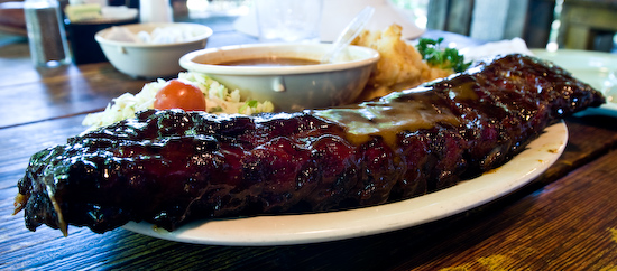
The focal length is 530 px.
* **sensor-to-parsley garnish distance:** 17.5 inches.
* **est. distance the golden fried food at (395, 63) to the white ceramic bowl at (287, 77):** 3.8 inches.
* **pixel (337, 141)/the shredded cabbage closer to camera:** Pixel (337, 141).
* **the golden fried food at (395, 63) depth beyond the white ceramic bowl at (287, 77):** 2.2 inches.
